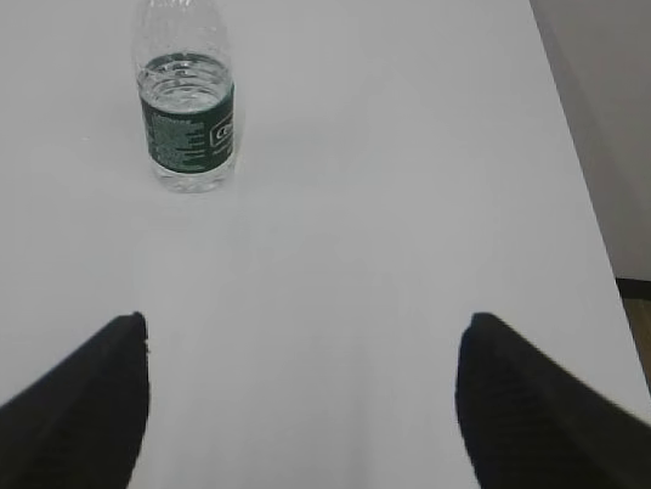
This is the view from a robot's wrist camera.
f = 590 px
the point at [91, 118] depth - 44.5 centimeters
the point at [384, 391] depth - 35.4 centimeters
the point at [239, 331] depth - 36.3 centimeters
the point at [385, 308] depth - 38.5 centimeters
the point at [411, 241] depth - 41.7 centimeters
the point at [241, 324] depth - 36.6 centimeters
